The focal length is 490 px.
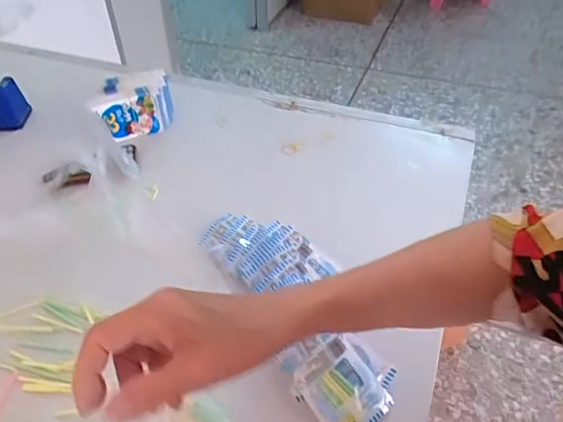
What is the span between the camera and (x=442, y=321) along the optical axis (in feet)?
1.24

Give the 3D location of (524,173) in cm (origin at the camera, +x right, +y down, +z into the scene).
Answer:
(90.0, -14.0, 180.2)

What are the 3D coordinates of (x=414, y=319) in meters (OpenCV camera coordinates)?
(0.100, 0.082, 0.365)

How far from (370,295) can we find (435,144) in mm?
488

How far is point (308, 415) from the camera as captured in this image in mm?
438

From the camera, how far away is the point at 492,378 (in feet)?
3.79

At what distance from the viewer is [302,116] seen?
790mm

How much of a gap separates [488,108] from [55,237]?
2.07 m

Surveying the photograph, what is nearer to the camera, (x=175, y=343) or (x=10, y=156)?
(x=175, y=343)

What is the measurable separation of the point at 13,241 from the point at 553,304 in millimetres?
530

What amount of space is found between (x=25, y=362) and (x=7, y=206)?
20.3cm

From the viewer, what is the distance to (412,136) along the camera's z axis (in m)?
0.75

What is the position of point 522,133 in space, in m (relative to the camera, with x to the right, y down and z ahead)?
(0.998, -0.320, 2.011)

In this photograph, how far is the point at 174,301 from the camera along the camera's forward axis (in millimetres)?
290

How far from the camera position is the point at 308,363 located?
42.3 cm

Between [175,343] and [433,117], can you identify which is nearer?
[175,343]

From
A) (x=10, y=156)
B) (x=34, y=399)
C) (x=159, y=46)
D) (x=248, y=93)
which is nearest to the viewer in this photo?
(x=34, y=399)

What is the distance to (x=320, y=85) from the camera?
232.0cm

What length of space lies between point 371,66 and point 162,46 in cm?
117.6

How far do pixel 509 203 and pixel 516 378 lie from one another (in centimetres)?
75.3

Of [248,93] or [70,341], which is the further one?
[248,93]

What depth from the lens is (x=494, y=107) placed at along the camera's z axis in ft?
7.15

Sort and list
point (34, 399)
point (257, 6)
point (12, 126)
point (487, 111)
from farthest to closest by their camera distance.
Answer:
point (257, 6)
point (487, 111)
point (12, 126)
point (34, 399)
